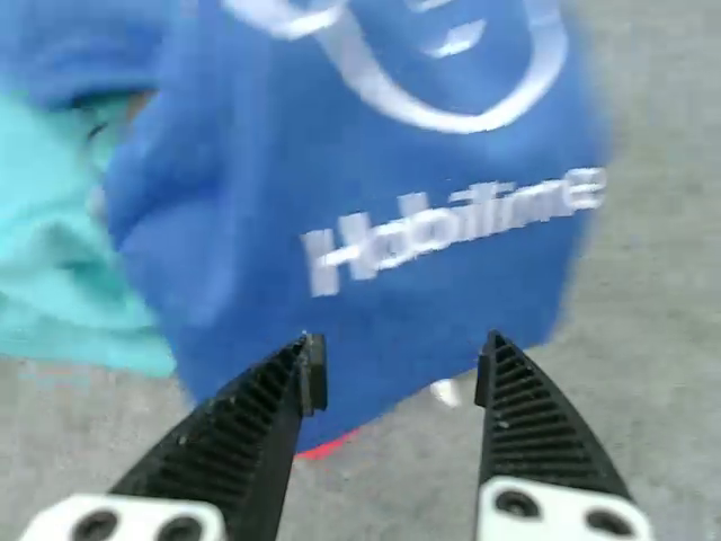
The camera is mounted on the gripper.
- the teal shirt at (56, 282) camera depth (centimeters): 19.5
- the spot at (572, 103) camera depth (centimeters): 15.8
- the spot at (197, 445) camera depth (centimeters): 9.0
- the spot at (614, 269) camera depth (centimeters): 23.7
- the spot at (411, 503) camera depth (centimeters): 25.3
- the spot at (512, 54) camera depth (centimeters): 14.9
